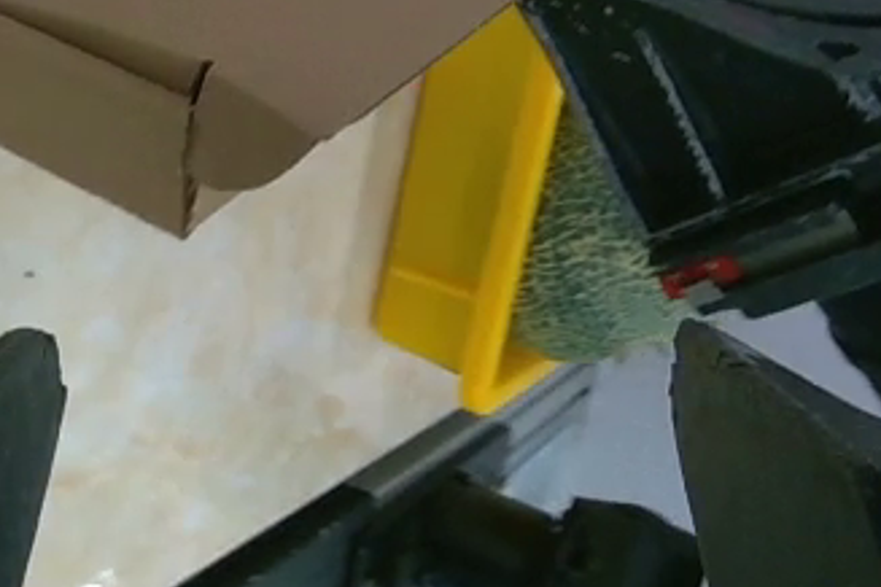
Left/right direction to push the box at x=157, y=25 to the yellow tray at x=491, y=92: right.
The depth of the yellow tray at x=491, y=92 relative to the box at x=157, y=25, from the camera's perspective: farther.
